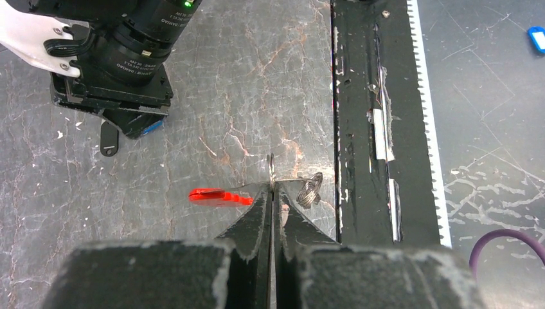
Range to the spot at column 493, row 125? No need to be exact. Estimated at 14 inches.
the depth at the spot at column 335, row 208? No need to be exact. That's 13 inches.
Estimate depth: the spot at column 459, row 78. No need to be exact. Approximately 15 inches.
